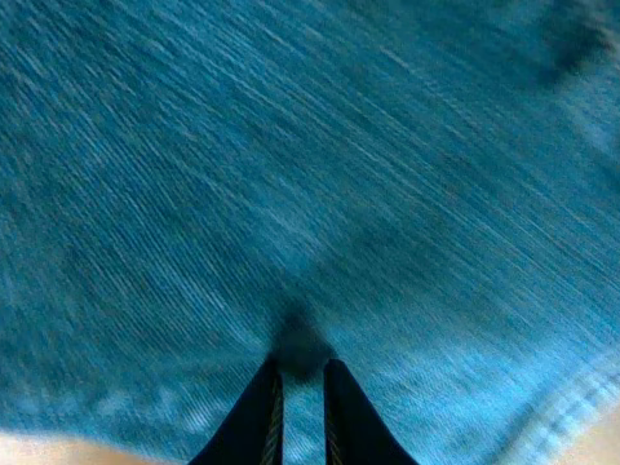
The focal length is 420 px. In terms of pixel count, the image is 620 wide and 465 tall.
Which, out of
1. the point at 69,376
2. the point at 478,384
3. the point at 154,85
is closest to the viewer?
the point at 154,85

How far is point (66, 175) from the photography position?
0.07 metres

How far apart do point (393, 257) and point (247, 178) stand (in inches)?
1.34

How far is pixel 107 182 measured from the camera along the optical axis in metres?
0.07

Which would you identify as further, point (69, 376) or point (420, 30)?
point (69, 376)

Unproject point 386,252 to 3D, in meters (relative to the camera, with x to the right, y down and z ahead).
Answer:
(0.016, 0.004, 0.085)

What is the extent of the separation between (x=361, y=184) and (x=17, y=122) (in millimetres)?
57

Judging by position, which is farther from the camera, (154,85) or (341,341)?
(341,341)

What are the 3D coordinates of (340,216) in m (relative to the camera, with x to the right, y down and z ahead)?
(0.006, -0.003, 0.080)

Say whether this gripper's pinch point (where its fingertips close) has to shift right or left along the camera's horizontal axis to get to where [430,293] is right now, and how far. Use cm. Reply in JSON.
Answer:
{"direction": "right", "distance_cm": 2.8}

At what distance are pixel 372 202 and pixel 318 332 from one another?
32 mm

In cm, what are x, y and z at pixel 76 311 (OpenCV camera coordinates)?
(-4.5, 1.5, 8.1)

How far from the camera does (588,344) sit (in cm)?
10.7

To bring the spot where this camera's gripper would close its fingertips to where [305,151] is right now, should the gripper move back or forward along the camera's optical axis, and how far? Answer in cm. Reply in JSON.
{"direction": "back", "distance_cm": 2.2}

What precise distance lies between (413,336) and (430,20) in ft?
0.21

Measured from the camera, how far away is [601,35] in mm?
71

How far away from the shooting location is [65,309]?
8.0cm

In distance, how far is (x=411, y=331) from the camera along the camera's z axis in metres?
0.10

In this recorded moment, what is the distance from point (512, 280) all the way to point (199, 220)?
6.9 cm

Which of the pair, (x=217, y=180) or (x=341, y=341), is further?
(x=341, y=341)

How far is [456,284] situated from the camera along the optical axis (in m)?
0.09

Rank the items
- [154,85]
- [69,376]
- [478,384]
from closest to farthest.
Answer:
1. [154,85]
2. [69,376]
3. [478,384]

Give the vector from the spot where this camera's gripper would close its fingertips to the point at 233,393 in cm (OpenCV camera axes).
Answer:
(-1.6, 0.4, 0.2)

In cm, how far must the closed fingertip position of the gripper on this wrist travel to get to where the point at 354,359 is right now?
1.3

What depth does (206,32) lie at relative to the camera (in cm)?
6.3

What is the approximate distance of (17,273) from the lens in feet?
0.25

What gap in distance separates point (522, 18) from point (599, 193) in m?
0.04
